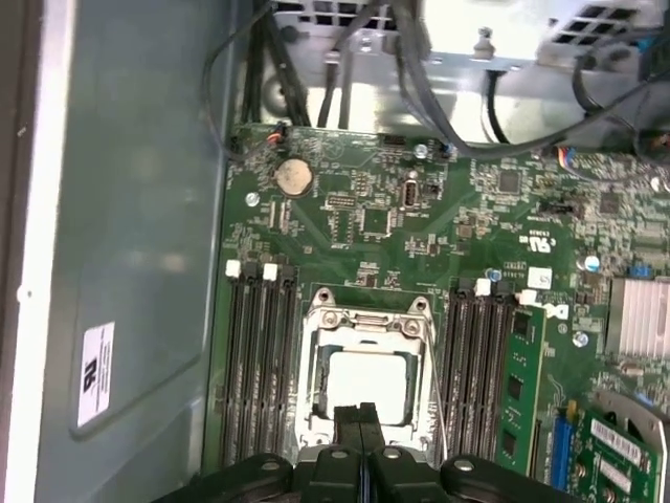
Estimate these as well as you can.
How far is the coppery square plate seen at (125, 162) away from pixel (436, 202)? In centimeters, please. I don't see any coppery square plate in this image.
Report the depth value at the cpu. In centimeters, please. It's about 23.1 centimetres away.
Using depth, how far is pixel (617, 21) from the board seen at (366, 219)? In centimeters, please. 16.6 centimetres
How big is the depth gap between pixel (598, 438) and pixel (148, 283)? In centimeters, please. That's about 3.9 centimetres.
